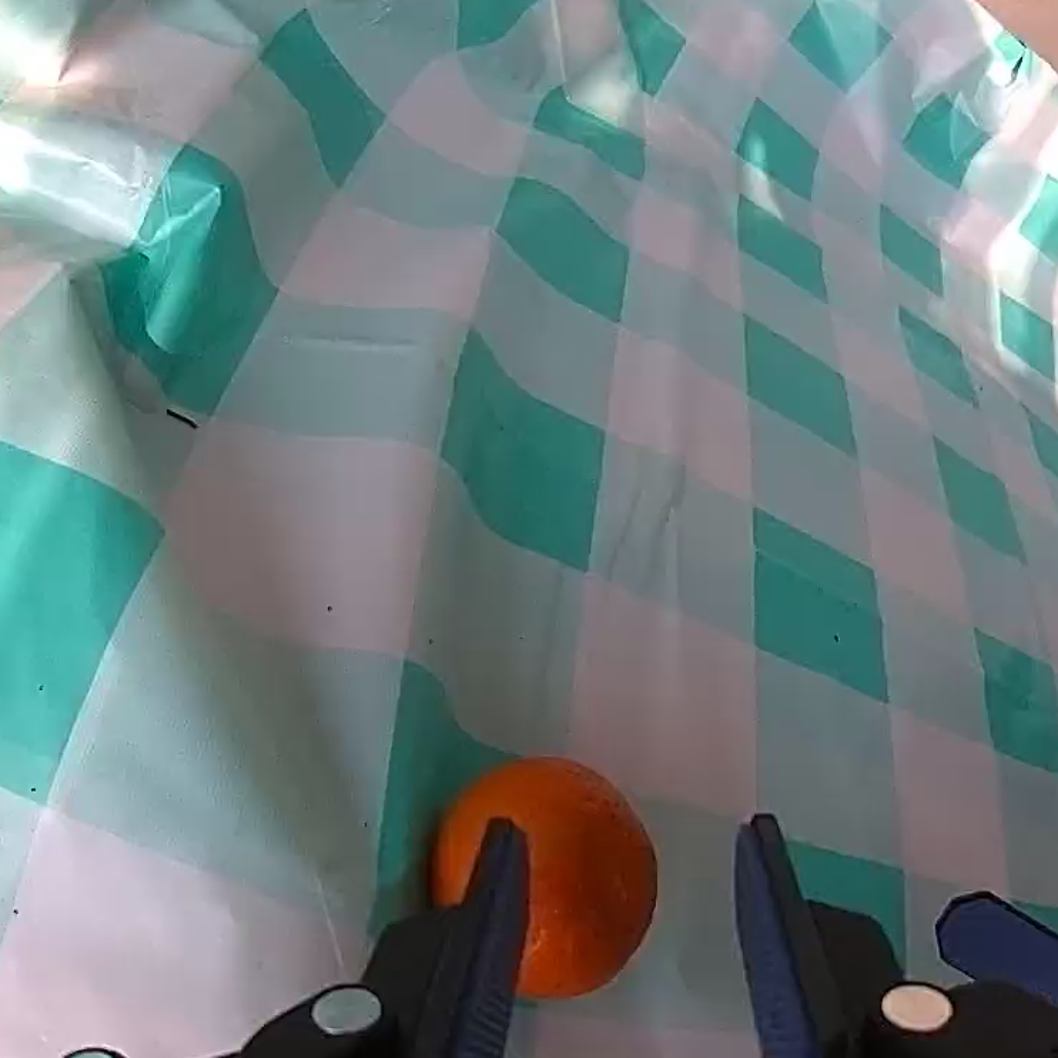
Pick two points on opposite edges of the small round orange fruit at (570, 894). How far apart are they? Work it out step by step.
Real size ≈ 4.3 cm
Opposite edges: (469, 784), (629, 958)
Size in the image = sqrt((629 - 469)^2 + (958 - 784)^2) = 236 px
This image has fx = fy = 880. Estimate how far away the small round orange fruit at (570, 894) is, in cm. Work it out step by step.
Depth = focal length * real size / size in the image = 880 * 4.3 / 236 = 16.0 cm
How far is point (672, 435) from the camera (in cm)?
28.4
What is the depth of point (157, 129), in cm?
17.4
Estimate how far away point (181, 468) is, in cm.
17.6
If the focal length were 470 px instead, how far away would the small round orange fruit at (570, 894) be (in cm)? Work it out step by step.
Depth = focal length * real size / size in the image = 470 * 4.3 / 236 = 8.6 cm
